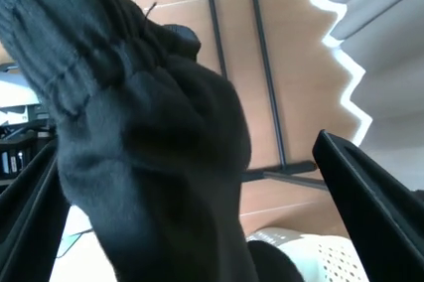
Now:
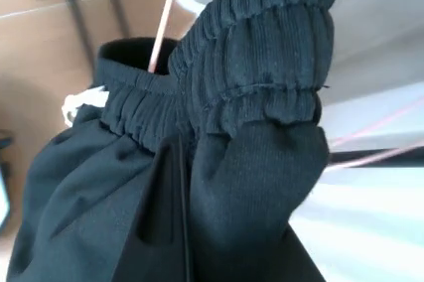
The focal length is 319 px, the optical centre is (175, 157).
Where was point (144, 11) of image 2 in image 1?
[283, 7]
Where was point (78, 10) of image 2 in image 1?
[216, 5]
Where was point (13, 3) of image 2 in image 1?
out of view
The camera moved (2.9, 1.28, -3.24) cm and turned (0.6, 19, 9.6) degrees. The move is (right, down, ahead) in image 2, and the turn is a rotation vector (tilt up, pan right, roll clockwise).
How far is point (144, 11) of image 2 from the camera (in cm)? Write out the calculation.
In image 1: (283, 7)
Lens distortion: small
Without the rotation = (283, 7) rotated by (-0.6, -19, -9.6) degrees = (149, 11)
Disparity in x = 149 - 144 = 5 px, too small to triangulate
Estimated depth ≈ 129.4 cm
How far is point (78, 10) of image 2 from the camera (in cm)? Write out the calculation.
In image 1: (216, 5)
Lens distortion: small
Without the rotation = (216, 5) rotated by (-0.6, -19, -9.6) degrees = (83, 9)
Disparity in x = 83 - 78 = 5 px, too small to triangulate
Estimated depth ≈ 120.6 cm
